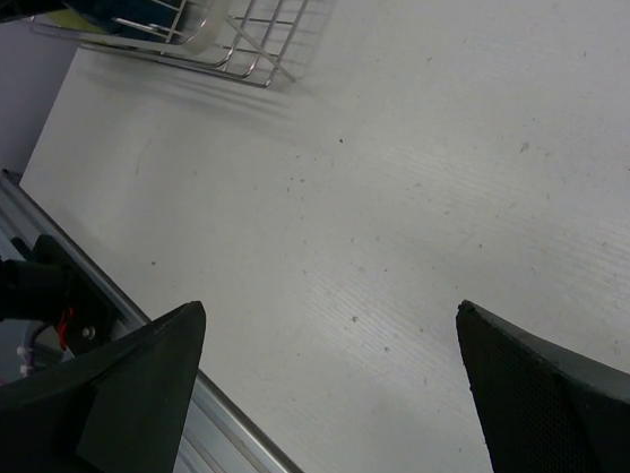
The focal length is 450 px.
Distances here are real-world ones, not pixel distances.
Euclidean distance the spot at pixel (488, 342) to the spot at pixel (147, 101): 50.1 cm
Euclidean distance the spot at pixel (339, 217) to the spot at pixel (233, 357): 14.8 cm
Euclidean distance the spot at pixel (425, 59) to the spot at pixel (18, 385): 32.1 cm
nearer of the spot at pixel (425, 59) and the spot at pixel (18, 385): the spot at pixel (18, 385)
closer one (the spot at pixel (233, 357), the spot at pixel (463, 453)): the spot at pixel (463, 453)
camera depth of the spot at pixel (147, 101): 51.7 cm
